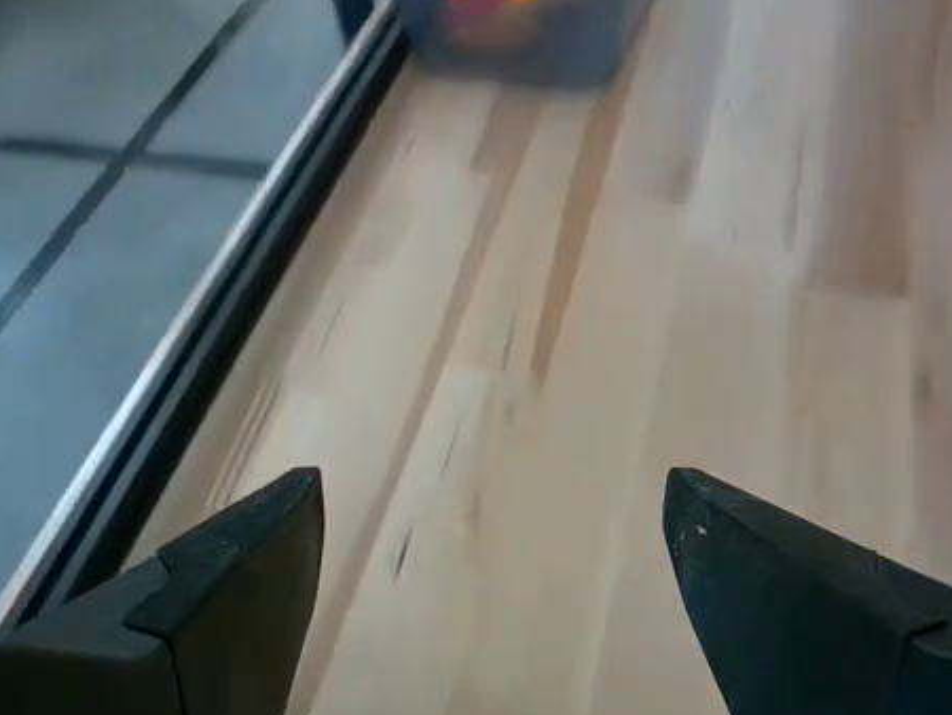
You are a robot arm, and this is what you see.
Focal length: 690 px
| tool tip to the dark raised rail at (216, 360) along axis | 7.7 in |
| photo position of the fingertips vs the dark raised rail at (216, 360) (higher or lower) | lower |
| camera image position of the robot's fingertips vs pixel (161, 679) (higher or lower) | higher |
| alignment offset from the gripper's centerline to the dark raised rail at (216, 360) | 4.4 in left, then 1.6 in down |
